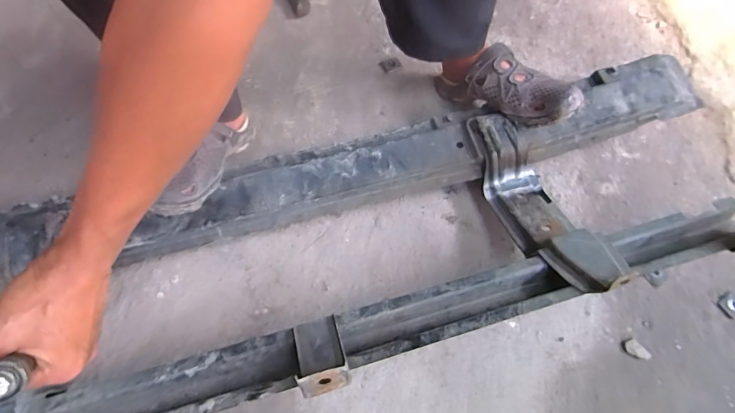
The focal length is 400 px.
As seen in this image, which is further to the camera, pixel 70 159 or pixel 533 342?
pixel 70 159

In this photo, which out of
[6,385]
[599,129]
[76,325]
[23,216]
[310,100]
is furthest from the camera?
[310,100]

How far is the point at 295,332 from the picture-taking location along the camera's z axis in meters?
0.466

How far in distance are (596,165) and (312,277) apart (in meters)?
0.527

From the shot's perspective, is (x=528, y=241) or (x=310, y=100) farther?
(x=310, y=100)

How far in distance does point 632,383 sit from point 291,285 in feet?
1.637

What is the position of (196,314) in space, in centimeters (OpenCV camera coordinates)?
(-24.3, 15.3, 57.5)

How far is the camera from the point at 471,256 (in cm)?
63.3

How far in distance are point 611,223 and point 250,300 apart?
0.587 metres

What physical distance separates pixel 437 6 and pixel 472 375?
508 mm

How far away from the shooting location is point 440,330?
0.464m

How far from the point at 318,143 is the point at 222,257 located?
0.829 ft

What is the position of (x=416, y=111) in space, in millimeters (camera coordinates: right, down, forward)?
(91, -177, 755)

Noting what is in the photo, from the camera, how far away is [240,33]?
9.06 inches

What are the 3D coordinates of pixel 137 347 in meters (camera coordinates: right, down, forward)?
(-0.321, 0.197, 0.564)

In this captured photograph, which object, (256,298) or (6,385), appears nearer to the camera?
(6,385)

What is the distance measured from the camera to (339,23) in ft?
2.828

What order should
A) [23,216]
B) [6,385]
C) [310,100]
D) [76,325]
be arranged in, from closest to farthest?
1. [6,385]
2. [76,325]
3. [23,216]
4. [310,100]

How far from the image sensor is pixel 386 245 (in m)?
0.640

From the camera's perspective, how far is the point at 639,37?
84.4 centimetres

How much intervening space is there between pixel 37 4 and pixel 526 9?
99.6 centimetres

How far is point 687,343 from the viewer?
588 mm

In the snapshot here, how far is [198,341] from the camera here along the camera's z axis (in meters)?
0.553
